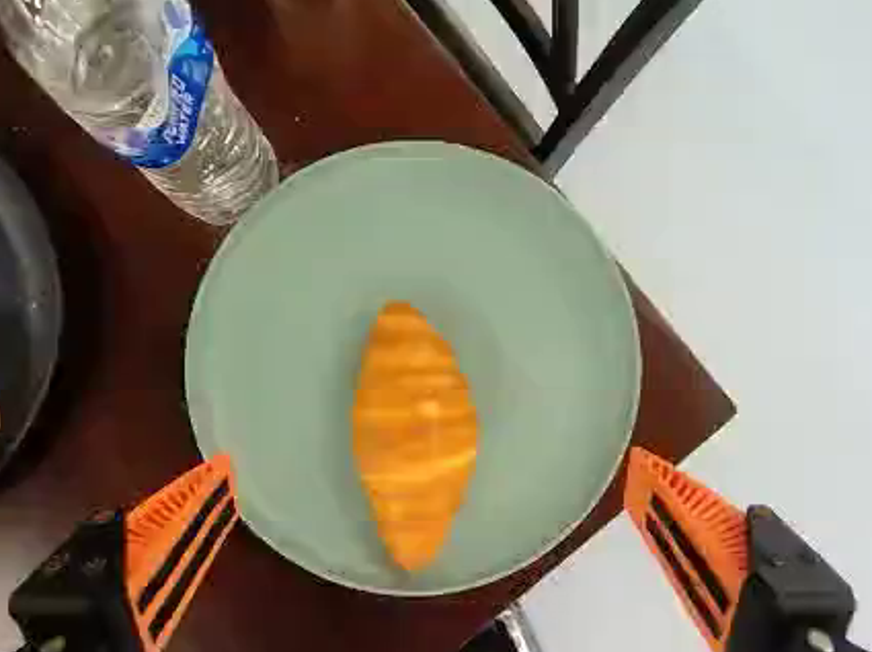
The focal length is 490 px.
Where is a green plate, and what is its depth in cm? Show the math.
Pixel: (555, 294)
Edge pixels: (185, 368), (641, 368)
Apparent size = 641 - 185 = 456 px
Real size ~ 25.6 cm
Depth = focal length * real size / apparent size = 490 * 25.6 / 456 = 27.5 cm
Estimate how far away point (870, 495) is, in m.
1.012
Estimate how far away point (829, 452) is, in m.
1.015
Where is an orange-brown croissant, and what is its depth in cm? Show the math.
Pixel: (415, 435)
Edge pixels: (415, 310), (415, 568)
Apparent size = 568 - 310 = 258 px
Real size ~ 13.8 cm
Depth = focal length * real size / apparent size = 490 * 13.8 / 258 = 26.2 cm
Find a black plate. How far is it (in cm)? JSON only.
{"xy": [23, 271], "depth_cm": 28.6}
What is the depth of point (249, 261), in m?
0.282
